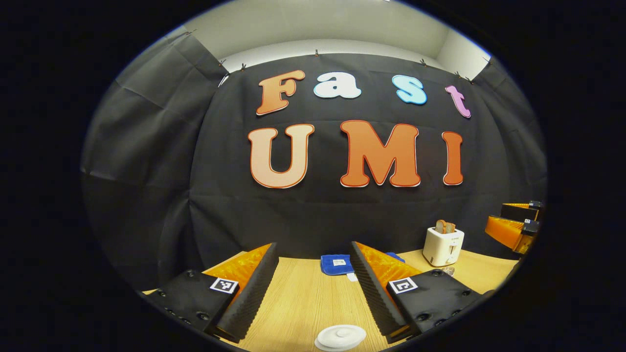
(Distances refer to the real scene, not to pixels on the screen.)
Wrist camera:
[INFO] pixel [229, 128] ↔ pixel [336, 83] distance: 59.6 cm
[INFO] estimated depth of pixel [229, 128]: 67.4 cm
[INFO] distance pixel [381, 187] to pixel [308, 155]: 34.5 cm
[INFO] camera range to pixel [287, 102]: 66.7 cm
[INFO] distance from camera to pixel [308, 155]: 64.4 cm
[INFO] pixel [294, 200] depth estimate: 65.5 cm
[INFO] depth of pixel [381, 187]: 61.4 cm
